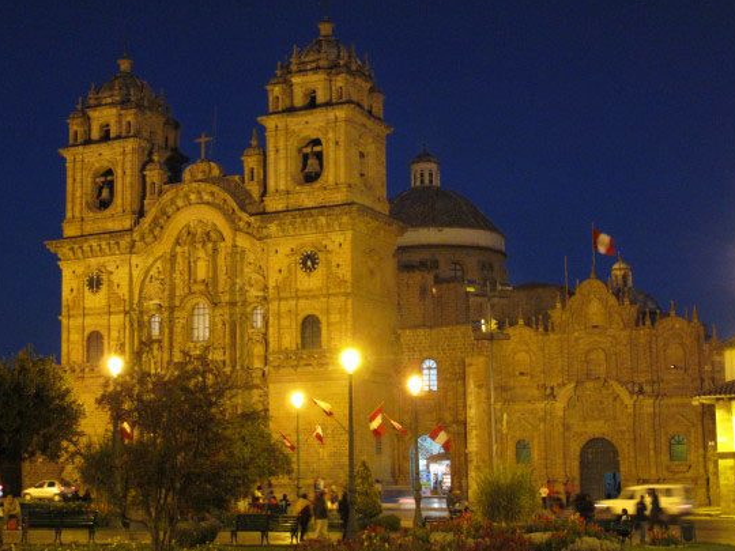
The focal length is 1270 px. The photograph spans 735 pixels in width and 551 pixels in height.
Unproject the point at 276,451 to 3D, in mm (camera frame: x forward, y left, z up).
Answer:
(49228, 3498, -6785)

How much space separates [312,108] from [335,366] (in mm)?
11775

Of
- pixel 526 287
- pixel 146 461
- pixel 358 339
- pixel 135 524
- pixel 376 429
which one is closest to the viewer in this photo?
pixel 146 461

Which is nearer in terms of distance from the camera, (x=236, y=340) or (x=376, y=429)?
(x=376, y=429)

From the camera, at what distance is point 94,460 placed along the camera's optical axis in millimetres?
42149

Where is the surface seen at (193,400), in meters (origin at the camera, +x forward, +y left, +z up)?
(22.53, 3.07, -2.22)

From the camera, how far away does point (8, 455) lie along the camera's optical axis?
4617cm

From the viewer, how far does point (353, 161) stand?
186 ft

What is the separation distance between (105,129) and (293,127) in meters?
11.7

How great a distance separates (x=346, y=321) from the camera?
54.6m

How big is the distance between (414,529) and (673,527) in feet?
35.5

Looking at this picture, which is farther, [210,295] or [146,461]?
[210,295]

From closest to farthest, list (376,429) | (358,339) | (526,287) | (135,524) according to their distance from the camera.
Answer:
(135,524)
(376,429)
(358,339)
(526,287)

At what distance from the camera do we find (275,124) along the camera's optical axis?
189 ft

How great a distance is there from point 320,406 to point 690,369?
15.7m

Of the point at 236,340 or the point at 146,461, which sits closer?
the point at 146,461

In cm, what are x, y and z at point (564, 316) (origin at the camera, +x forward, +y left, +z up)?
(5581, -861, -179)

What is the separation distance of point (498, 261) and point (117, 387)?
153ft

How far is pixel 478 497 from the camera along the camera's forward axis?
108ft

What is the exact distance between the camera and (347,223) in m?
55.1

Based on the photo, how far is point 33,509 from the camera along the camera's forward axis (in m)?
36.9

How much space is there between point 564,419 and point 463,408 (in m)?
4.69

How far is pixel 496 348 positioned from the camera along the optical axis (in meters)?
56.9
